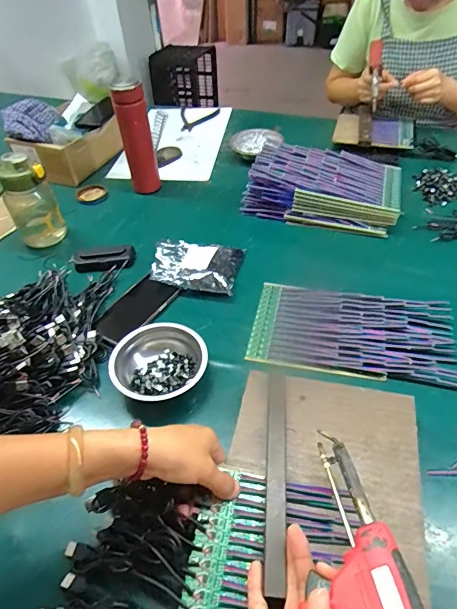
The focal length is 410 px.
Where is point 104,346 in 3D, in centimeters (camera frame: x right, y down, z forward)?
(-18.5, 6.3, 60.9)

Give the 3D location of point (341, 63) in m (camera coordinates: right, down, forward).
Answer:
(0.312, -0.669, 1.128)

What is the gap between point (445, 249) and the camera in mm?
736

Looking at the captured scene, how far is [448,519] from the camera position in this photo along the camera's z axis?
42.7 centimetres

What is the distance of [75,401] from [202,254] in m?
0.323

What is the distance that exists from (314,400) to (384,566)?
0.206 m

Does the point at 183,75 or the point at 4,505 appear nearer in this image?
the point at 4,505

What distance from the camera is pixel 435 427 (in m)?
0.495

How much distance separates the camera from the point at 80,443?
359 mm

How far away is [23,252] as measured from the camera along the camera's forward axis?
81.9 cm

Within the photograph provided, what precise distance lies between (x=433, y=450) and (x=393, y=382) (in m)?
0.098

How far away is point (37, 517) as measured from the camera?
17.23 inches

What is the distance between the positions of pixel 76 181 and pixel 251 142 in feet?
1.408

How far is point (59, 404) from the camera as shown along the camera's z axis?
1.741 feet

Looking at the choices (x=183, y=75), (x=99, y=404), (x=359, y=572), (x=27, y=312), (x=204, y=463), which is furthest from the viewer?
(x=183, y=75)

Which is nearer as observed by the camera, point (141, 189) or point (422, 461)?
point (422, 461)

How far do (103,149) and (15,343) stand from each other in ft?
2.095

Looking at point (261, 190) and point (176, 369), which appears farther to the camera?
point (261, 190)

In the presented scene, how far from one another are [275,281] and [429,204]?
0.373 metres

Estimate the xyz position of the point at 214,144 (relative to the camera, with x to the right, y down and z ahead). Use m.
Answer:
(-0.036, -0.414, 1.055)

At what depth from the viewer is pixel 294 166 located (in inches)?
31.54

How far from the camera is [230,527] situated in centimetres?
39.6

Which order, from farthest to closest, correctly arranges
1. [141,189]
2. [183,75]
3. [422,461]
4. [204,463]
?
1. [183,75]
2. [141,189]
3. [422,461]
4. [204,463]
